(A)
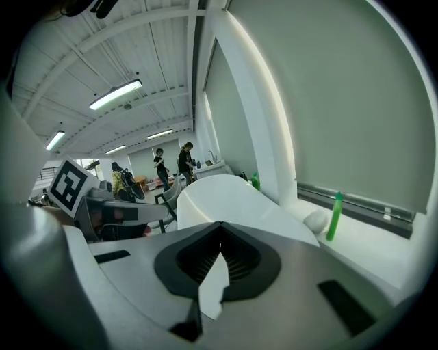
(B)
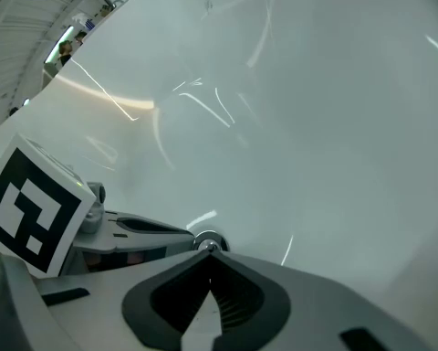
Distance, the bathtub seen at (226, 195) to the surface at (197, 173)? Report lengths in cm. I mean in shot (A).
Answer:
54.9 cm
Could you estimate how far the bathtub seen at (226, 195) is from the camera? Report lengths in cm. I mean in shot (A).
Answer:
113.8 cm
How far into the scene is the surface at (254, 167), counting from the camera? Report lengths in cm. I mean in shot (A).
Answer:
113.5 cm
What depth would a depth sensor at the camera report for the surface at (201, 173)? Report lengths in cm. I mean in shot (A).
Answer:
145.3 cm
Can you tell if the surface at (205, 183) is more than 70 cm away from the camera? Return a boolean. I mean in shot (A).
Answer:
true
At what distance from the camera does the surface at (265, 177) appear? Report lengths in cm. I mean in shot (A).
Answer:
71.0 cm
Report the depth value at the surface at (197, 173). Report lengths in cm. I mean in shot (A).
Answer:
143.6 cm
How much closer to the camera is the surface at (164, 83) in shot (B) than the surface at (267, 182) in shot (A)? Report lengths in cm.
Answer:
14.0 cm
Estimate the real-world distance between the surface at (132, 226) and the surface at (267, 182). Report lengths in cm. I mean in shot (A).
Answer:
74.2 cm
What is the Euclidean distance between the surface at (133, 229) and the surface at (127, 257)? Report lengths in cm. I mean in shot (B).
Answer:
3.2 cm
